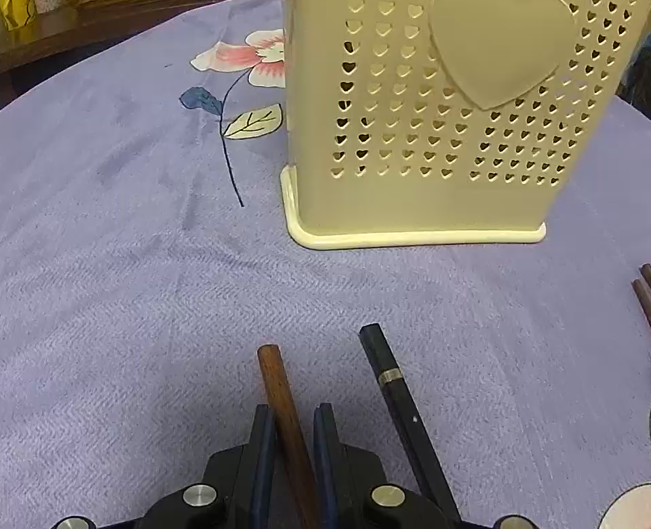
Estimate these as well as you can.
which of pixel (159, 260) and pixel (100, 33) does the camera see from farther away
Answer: It's pixel (100, 33).
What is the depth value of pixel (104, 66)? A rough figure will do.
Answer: I'd estimate 13 inches.
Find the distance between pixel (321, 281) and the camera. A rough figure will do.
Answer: Roughly 6 inches.
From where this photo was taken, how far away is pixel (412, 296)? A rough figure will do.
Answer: About 6 inches.
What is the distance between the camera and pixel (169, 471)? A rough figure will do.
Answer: Roughly 4 inches from the viewpoint.
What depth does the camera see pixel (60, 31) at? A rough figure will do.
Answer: Around 20 inches.
